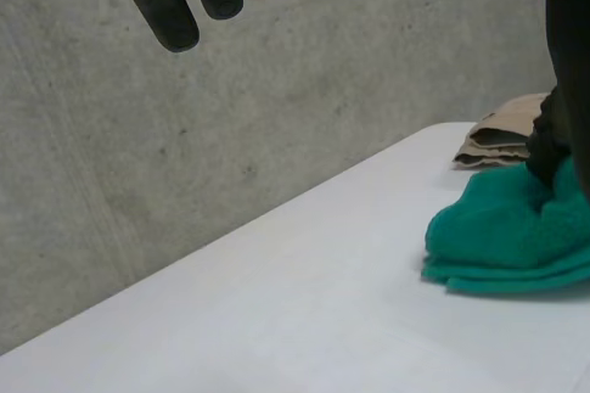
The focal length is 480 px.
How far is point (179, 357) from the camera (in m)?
0.447
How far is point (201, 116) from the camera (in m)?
0.693
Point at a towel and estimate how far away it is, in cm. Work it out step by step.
Pixel: (515, 236)
Endpoints: (533, 176), (551, 287)
Apparent size = sqrt((551 - 533)**2 + (287 - 176)**2) = 112 px
Physical size ~ 10.3 cm
Depth = focal length * physical size / apparent size = 480 * 10.3 / 112 = 44.1 cm
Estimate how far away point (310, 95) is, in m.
0.818
